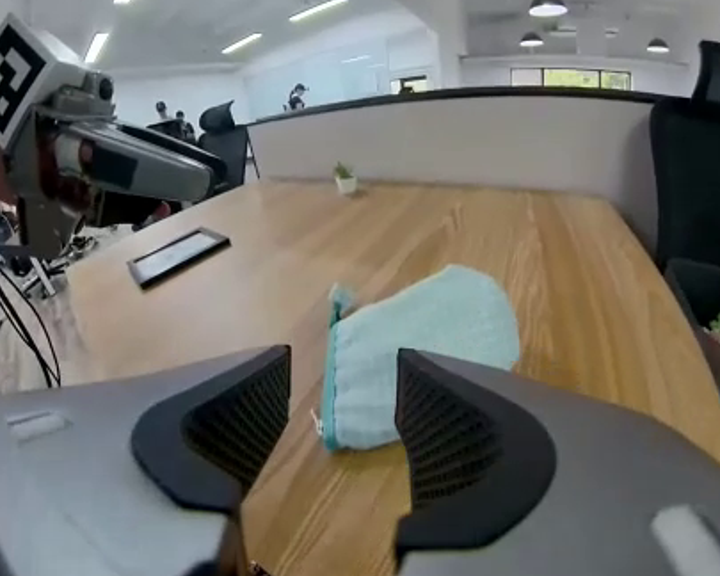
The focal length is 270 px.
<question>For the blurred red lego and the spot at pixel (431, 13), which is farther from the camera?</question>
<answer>No blurred red lego in this image</answer>
